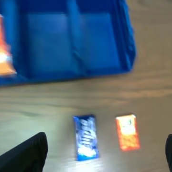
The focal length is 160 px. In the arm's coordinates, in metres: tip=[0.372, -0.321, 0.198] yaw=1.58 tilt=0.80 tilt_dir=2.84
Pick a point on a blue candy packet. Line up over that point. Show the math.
Blue candy packet: at (86, 136)
Where the gripper would land: (78, 135)
Gap right in the image ≈ 0.013 m
Gap up in the image ≈ -0.002 m
Image right, in the arm's axes = (cos(yaw), sin(yaw)) = (cos(1.58), sin(1.58)) = (-0.009, 1.000)
Image up, in the arm's axes = (-sin(yaw), cos(yaw)) = (-1.000, -0.009)
Move = gap right × image right + gap up × image up = 0.013 × (-0.009, 1.000) + (-0.002) × (-1.000, -0.009) = (0.002, 0.013) m
Goal = tip + move = (0.372, -0.321) + (0.002, 0.013) = (0.374, -0.308) m
Distance to move = √(0.002² + 0.013²) = 0.013 m
Lined up before moving (within 0.02 m)? 0.013 < 0.02, so yes
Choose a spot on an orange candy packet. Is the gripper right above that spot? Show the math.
Orange candy packet: at (126, 132)
Where the gripper would land: (78, 135)
Gap right in the image ≈ 0.088 m
Gap up in the image ≈ 0.007 m
Image right, in the arm's axes = (cos(yaw), sin(yaw)) = (cos(1.58), sin(1.58)) = (-0.009, 1.000)
Image up, in the arm's axes = (-sin(yaw), cos(yaw)) = (-1.000, -0.009)
Move = gap right × image right + gap up × image up = 0.088 × (-0.009, 1.000) + 0.007 × (-1.000, -0.009) = (-0.008, 0.088) m
Goal = tip + move = (0.372, -0.321) + (-0.008, 0.088) = (0.364, -0.233) m
Distance to move = √((-0.008)² + 0.088²) = 0.088 m
Lined up (within 0.02 m)? 0.088 ≥ 0.02, so no
